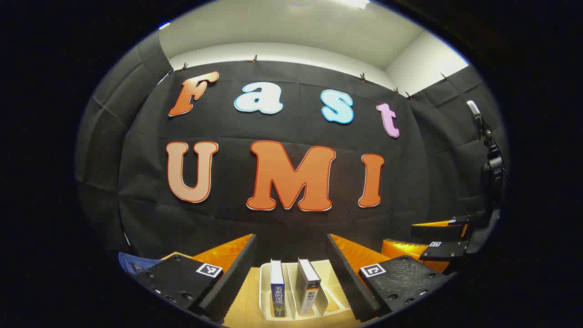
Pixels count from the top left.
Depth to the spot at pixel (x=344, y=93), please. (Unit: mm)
approximately 711 mm
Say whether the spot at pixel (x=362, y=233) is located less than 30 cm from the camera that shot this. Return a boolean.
false
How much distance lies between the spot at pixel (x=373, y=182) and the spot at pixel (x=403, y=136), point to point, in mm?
approximately 461 mm
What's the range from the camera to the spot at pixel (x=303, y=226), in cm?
approximately 60.0 cm
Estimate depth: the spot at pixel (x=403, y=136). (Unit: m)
approximately 0.744 m
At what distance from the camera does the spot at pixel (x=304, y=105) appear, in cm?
approximately 66.6 cm
